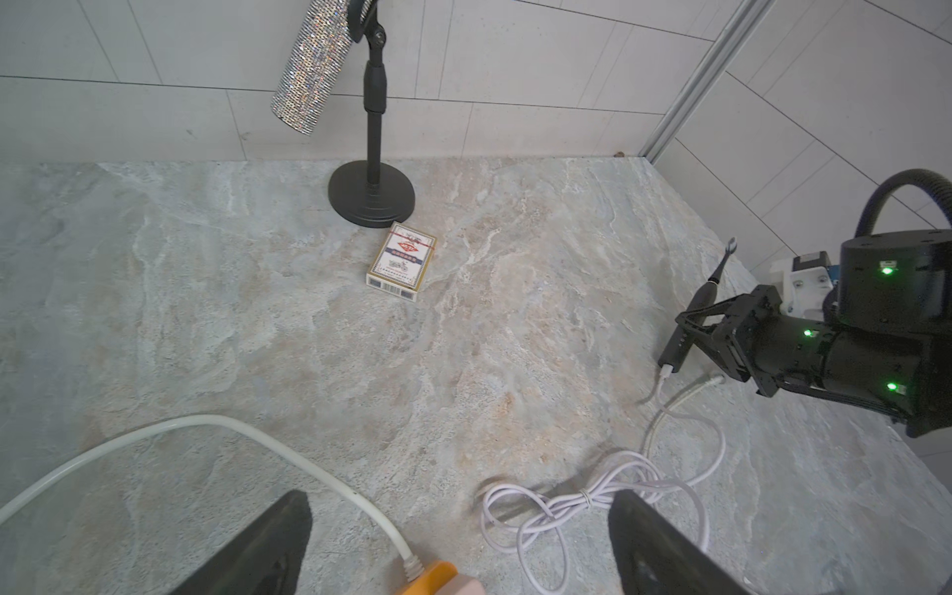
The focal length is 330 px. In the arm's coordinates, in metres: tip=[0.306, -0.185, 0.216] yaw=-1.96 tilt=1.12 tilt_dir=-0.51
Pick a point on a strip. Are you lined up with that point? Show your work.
Strip: pixel (433, 576)
Spot straight below the gripper: (400, 547)
Gap right in the picture ≈ 0.022 m
Gap up in the picture ≈ -0.017 m
Picture right, in the arm's axes = (cos(yaw), sin(yaw)) = (cos(-1.96), sin(-1.96)) = (-0.379, -0.925)
Picture up, in the arm's axes = (-sin(yaw), cos(yaw)) = (0.925, -0.379)
Move = gap right × picture right + gap up × picture up = 0.022 × (-0.379, -0.925) + (-0.017) × (0.925, -0.379) = (-0.024, -0.014) m
New position = tip + move = (0.306, -0.185) + (-0.024, -0.014) = (0.282, -0.199) m
Distance to move = √((-0.024)² + (-0.014)²) = 0.028 m
Lined up (within 0.02 m)? 0.028 ≥ 0.02, so no
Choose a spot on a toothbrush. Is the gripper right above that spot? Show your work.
Toothbrush: pixel (678, 347)
Spot straight below the gripper: (400, 547)
Gap right in the picture ≈ 0.315 m
Gap up in the picture ≈ 0.191 m
Picture right, in the arm's axes = (cos(yaw), sin(yaw)) = (cos(-1.96), sin(-1.96)) = (-0.379, -0.925)
Picture up, in the arm's axes = (-sin(yaw), cos(yaw)) = (0.925, -0.379)
Move = gap right × picture right + gap up × picture up = 0.315 × (-0.379, -0.925) + 0.191 × (0.925, -0.379) = (0.057, -0.364) m
New position = tip + move = (0.306, -0.185) + (0.057, -0.364) = (0.363, -0.549) m
Distance to move = √(0.057² + (-0.364)²) = 0.368 m
Lined up (within 0.02 m)? 0.368 ≥ 0.02, so no
